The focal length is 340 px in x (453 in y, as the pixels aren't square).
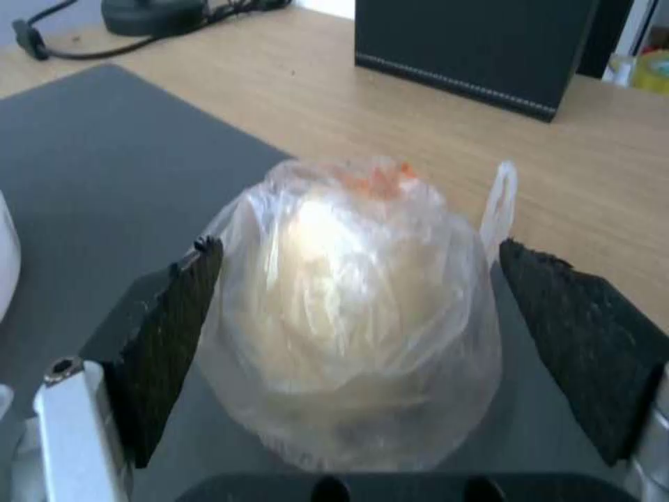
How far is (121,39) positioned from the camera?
428mm

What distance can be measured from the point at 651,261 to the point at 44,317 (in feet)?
1.018

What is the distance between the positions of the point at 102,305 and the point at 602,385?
0.660 ft

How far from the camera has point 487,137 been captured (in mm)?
254

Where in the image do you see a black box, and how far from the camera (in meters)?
(474, 49), 0.294 meters

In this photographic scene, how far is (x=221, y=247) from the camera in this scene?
0.411 ft

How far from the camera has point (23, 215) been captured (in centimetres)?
21.1

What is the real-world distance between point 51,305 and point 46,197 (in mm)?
87

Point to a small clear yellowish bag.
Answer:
[348,314]

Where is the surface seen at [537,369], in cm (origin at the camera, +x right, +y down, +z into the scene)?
(8.5, 3.6, 14.0)

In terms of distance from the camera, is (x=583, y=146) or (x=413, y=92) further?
(x=413, y=92)

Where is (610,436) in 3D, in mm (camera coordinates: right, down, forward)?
(64, 32, 78)

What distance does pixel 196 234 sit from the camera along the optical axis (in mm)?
195

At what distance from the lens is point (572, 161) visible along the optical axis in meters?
0.232

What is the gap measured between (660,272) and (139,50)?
19.50 inches

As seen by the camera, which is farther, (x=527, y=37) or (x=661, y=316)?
(x=527, y=37)

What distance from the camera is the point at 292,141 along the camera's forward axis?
0.257 meters

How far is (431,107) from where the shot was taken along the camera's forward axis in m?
0.284
